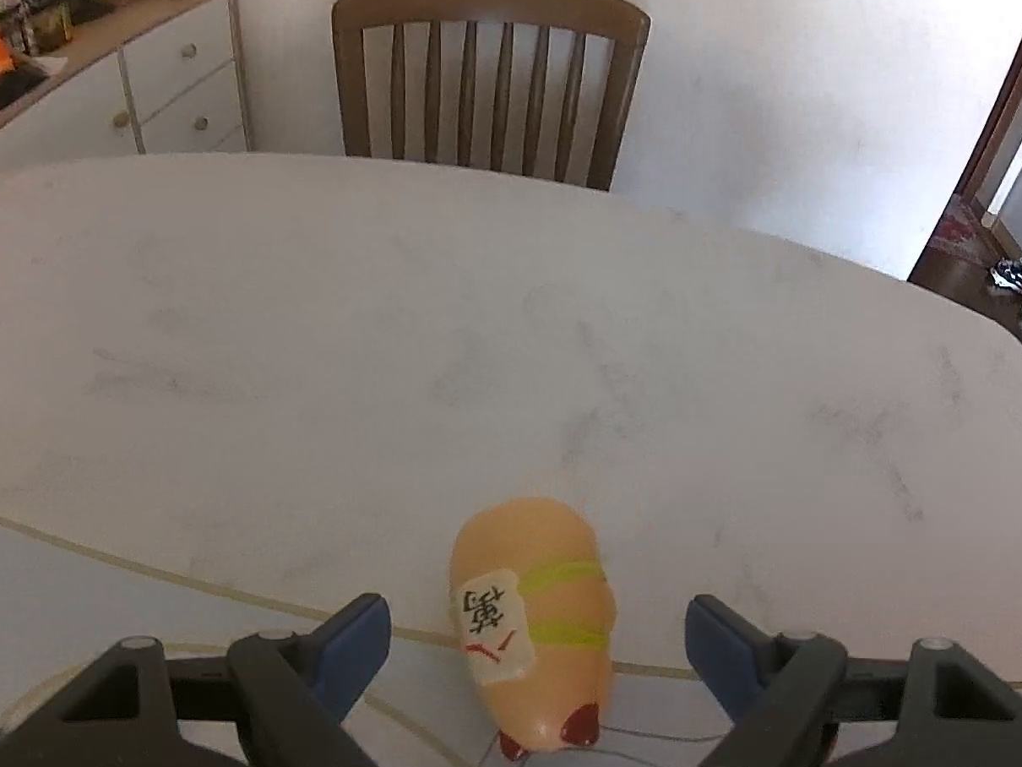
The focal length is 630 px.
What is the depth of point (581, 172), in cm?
95.4
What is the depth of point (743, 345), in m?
0.311
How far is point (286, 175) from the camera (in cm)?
36.7
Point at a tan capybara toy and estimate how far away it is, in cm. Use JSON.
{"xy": [533, 606], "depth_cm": 16.7}
